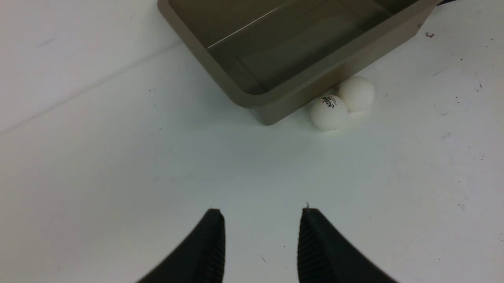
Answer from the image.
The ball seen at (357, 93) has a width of 37 millimeters.
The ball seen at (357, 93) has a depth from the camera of 395 millimeters.
